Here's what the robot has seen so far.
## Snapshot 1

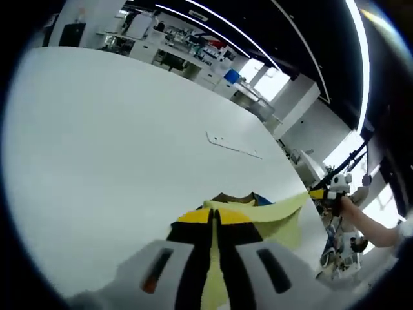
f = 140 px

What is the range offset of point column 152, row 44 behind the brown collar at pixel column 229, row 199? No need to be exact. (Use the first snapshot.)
About 109 centimetres.
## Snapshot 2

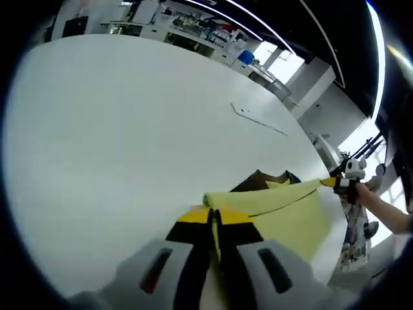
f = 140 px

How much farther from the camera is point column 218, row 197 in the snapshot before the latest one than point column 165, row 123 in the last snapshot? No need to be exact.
7 centimetres.
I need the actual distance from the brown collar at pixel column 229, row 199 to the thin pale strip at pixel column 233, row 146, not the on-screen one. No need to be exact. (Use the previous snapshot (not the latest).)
About 25 centimetres.
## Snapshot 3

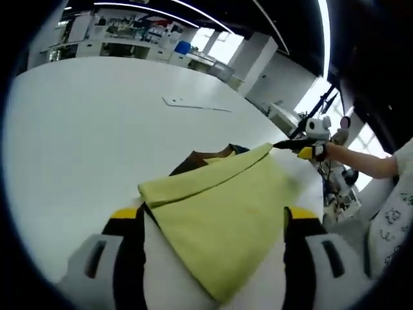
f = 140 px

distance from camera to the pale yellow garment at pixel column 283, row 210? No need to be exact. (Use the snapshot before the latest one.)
About 20 centimetres.
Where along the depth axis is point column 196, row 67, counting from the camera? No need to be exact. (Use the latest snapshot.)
About 277 centimetres.
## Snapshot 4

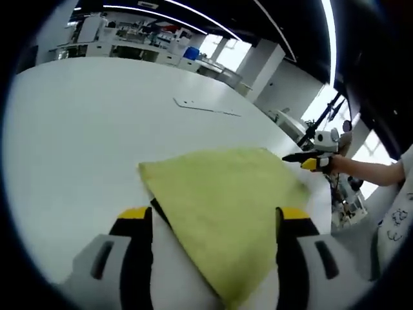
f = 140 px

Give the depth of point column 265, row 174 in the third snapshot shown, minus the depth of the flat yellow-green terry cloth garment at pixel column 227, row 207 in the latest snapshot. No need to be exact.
14 centimetres.
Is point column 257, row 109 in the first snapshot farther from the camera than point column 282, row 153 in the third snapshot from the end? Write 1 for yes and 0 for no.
1
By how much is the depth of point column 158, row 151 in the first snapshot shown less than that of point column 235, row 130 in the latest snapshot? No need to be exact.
13 centimetres.
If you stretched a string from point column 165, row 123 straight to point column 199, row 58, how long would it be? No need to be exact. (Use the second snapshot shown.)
About 60 centimetres.
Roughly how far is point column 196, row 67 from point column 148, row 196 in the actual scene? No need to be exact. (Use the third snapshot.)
About 336 centimetres.
